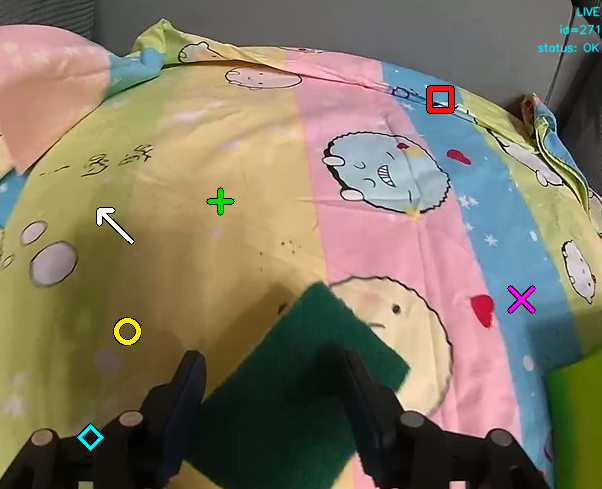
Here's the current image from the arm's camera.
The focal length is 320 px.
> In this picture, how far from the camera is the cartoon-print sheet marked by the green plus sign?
18.4 cm.
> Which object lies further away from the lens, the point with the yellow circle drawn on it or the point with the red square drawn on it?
The point with the red square drawn on it.
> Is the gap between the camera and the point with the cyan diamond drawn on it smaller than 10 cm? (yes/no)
Yes.
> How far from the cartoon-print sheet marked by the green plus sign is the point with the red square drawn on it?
30.6 cm.
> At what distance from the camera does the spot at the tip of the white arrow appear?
16.5 cm.
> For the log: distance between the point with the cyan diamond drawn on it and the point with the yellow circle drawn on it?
7.5 cm.
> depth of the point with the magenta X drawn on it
19.0 cm.
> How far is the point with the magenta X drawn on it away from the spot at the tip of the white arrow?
29.5 cm.
